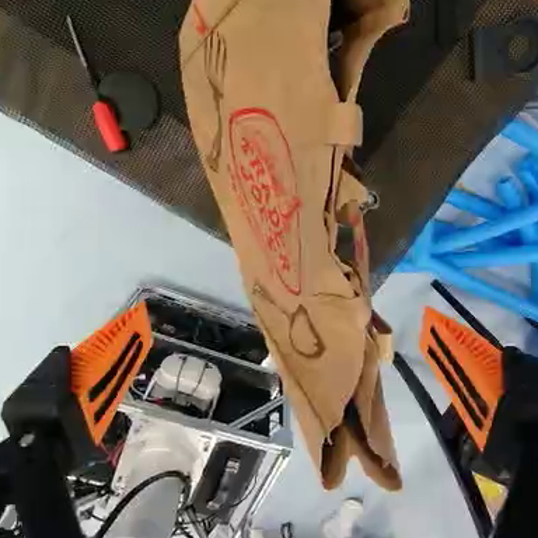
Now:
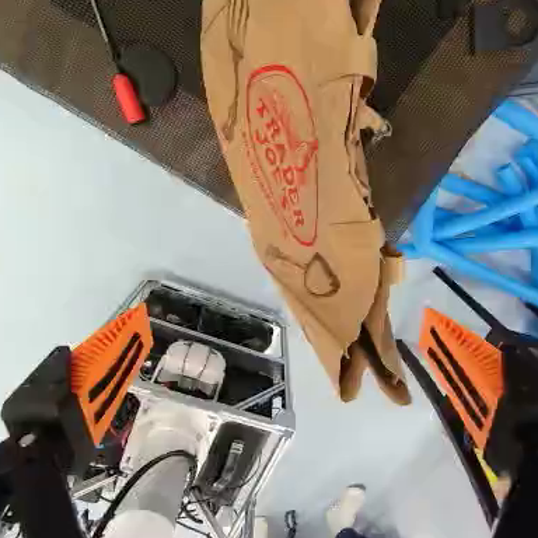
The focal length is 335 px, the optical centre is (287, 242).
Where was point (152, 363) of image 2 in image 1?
[145, 378]
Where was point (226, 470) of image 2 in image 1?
[221, 488]
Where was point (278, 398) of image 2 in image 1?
[275, 414]
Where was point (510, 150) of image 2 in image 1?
[511, 163]
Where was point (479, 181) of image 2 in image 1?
[479, 194]
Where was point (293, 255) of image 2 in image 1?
[279, 299]
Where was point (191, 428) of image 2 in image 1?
[184, 447]
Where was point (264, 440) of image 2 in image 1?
[260, 459]
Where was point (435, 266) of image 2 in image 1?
[433, 279]
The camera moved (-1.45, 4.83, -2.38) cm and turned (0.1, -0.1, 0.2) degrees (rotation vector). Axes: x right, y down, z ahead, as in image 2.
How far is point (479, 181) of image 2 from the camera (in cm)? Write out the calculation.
Match in image 1: (479, 194)
Lens distortion: small
Without the rotation = (479, 194) rotated by (-0.1, 0.1, -0.2) degrees = (480, 194)
Parallax in y = 194 - 181 = 13 px
Pixels from centre = 194 - 242 = -48 px
Depth = (focal length * move down - pixels from centre * move ahead) / parallax = (335 * 4.83 - (-48) * (-2.38)) / 13 = (1618.05 - 114.24) / 13 = 1503.81 / 13 = 115.7 cm
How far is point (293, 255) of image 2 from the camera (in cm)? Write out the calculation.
Match in image 1: (279, 299)
Lens distortion: small
Without the rotation = (279, 299) rotated by (-0.1, 0.1, -0.2) degrees = (280, 300)
Parallax in y = 300 - 255 = 45 px
Pixels from centre = 300 - 242 = 58 px
Depth = (focal length * move down - pixels from centre * move ahead) / parallax = (335 * 4.83 - 58 * (-2.38)) / 45 = (1618.05 - (-138.04)) / 45 = 1756.09 / 45 = 39.0 cm
